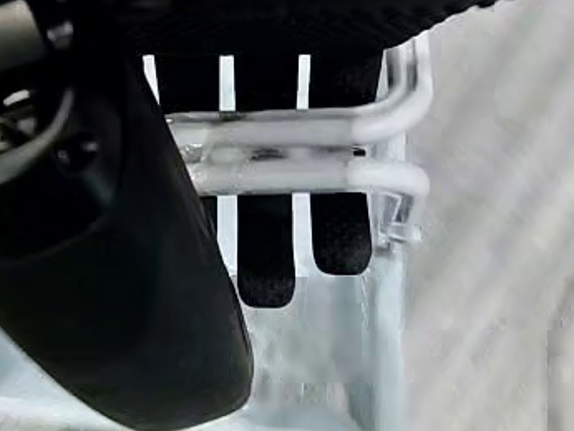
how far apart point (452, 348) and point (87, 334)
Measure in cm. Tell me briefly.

It's about 61.9 cm.

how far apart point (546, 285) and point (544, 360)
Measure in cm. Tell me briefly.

It's about 8.8 cm.

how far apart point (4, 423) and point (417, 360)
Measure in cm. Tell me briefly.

It's about 50.2 cm.

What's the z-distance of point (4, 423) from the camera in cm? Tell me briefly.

57.2 cm.

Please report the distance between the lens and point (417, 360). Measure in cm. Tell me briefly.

Looks like 61.6 cm.

